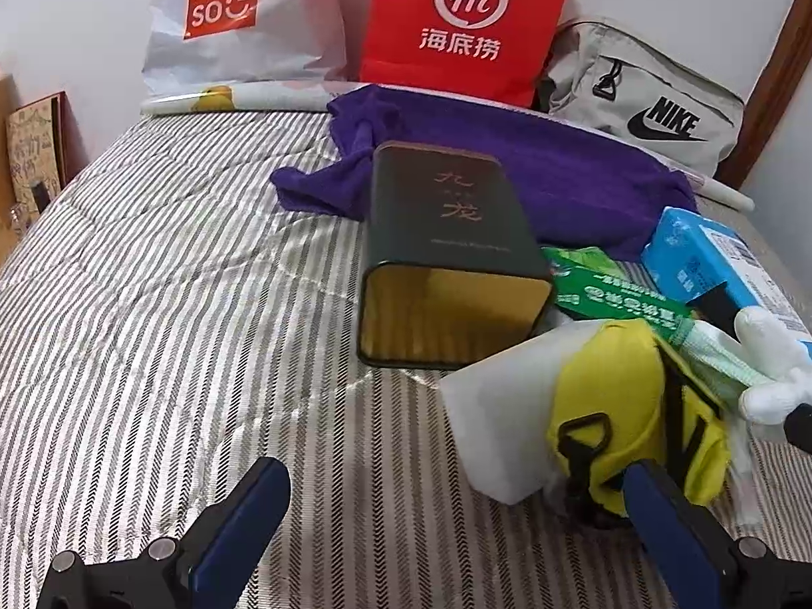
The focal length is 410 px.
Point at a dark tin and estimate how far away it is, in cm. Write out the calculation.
Position in the image: (445, 256)
Endpoints: (362, 253), (548, 264)
Span in pixels = sqrt((548 - 362)^2 + (264 - 253)^2) = 186 px
Actual span: about 7.7 cm
Depth = focal length * actual span / span in pixels = 410 * 7.7 / 186 = 17.0 cm
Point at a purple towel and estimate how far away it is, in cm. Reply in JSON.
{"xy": [531, 163], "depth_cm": 38.3}
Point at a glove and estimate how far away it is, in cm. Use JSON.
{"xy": [773, 369], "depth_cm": 13.5}
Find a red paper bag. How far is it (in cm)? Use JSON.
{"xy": [465, 3], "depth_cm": 35.1}
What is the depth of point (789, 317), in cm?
22.1
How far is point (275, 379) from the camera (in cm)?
17.4
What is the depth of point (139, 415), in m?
0.143
